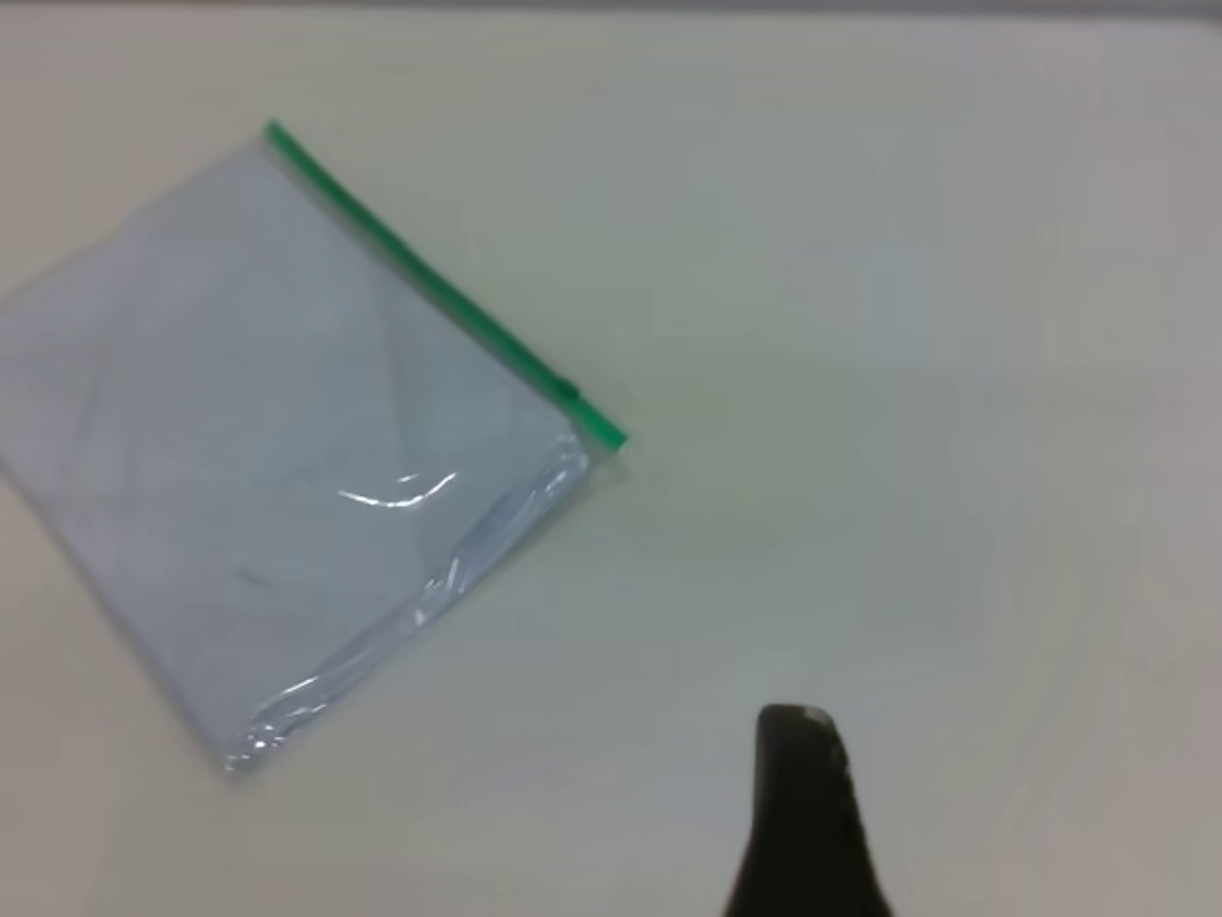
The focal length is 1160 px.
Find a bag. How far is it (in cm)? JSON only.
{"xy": [289, 438], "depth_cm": 58.7}
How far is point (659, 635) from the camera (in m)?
0.52
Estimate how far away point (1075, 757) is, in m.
0.48
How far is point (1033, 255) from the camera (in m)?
0.60
